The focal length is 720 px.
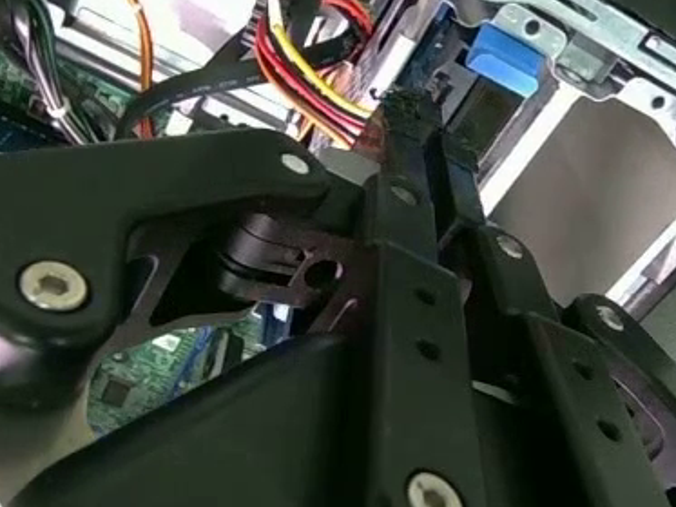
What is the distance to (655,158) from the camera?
221 millimetres

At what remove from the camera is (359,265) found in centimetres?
9.9

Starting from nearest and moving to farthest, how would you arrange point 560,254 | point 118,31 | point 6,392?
point 6,392 → point 560,254 → point 118,31

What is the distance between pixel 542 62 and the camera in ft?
0.542

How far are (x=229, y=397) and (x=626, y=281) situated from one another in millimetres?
136

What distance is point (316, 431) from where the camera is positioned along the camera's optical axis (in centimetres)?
7.6

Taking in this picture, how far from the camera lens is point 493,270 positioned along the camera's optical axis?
4.53 inches

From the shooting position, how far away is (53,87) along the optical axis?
24.7 cm

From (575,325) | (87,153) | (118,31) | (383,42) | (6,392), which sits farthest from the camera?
(118,31)

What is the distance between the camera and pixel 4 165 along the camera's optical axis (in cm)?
8.2

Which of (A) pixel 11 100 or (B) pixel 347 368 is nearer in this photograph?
(B) pixel 347 368

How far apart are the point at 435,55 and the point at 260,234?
0.085 meters

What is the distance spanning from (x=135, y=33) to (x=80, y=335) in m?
0.279

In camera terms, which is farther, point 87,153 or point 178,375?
point 178,375

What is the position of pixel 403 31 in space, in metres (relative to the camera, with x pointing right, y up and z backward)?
(0.016, 0.055, -0.176)

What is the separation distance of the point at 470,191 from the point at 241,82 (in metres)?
0.097

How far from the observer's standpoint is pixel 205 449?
6.9cm

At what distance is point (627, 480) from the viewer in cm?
7.6

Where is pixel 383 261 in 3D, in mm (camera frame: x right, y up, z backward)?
(6, -1, -94)

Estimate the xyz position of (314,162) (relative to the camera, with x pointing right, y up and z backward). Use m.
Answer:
(-0.004, 0.015, -0.113)

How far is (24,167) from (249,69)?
5.09 inches

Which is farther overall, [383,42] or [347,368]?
[383,42]
